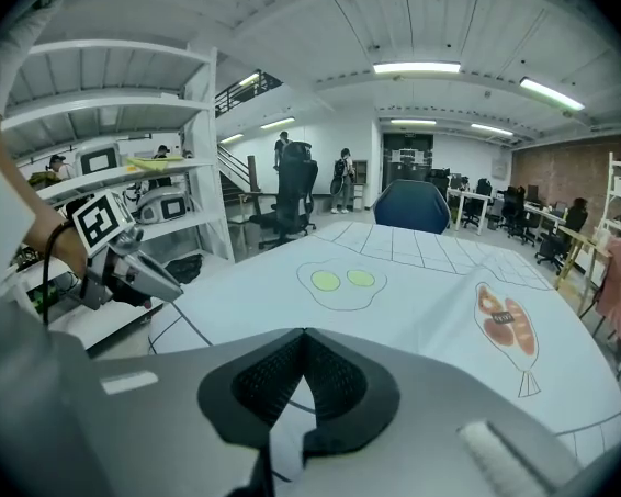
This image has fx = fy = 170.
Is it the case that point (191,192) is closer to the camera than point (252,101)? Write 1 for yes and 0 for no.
1
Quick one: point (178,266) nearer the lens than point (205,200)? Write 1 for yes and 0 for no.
1
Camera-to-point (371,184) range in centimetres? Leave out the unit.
405
